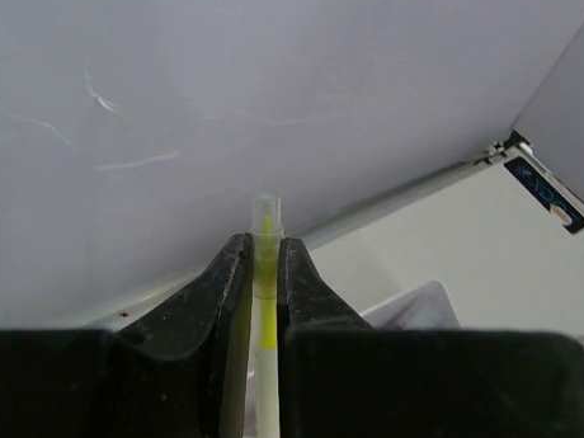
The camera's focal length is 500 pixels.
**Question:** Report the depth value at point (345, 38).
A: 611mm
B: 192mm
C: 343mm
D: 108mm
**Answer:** C: 343mm

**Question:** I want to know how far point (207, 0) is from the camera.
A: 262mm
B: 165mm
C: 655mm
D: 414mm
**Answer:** A: 262mm

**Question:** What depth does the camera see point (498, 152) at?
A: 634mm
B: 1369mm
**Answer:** A: 634mm

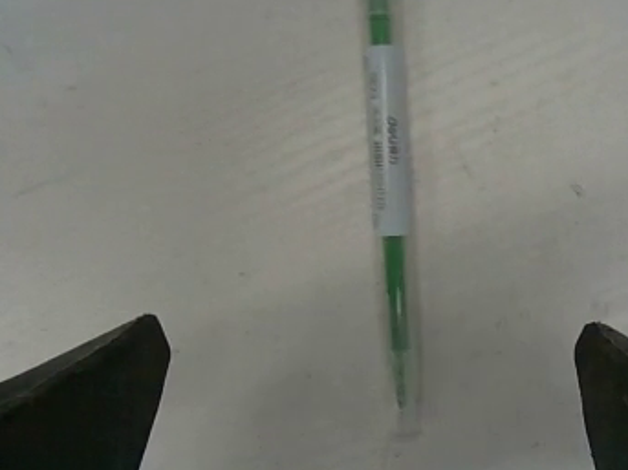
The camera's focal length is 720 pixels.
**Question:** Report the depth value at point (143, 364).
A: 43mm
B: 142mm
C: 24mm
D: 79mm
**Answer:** B: 142mm

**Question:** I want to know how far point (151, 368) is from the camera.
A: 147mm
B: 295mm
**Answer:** A: 147mm

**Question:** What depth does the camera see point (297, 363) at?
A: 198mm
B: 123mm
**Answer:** A: 198mm

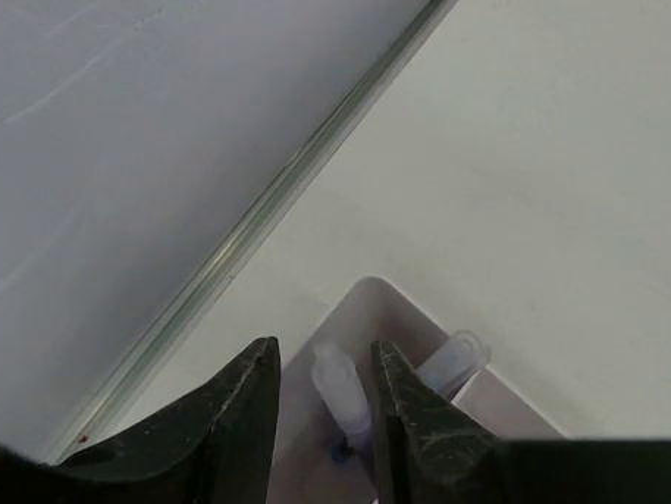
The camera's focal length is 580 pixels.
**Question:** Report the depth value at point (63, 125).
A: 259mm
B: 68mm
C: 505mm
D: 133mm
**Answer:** A: 259mm

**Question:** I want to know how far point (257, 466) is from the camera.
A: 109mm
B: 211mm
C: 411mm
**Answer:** A: 109mm

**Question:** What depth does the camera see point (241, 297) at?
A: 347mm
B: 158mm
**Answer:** A: 347mm

